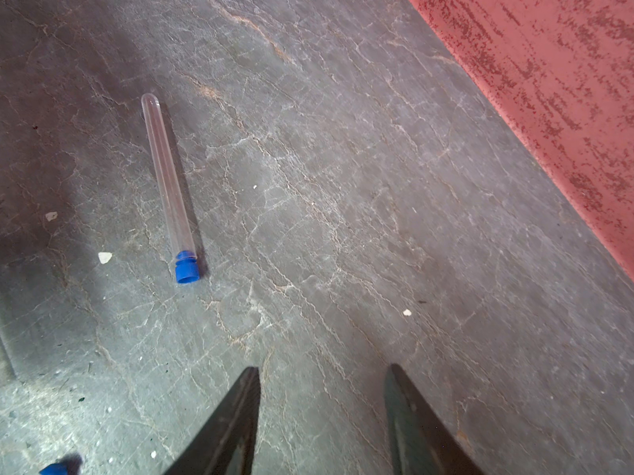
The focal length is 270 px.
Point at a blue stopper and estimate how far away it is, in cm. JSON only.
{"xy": [187, 271], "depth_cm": 19.1}
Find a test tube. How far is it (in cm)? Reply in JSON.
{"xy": [182, 241], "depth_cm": 21.0}
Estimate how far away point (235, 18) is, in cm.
31.1
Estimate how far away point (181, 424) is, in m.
0.17
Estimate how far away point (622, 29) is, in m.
0.27
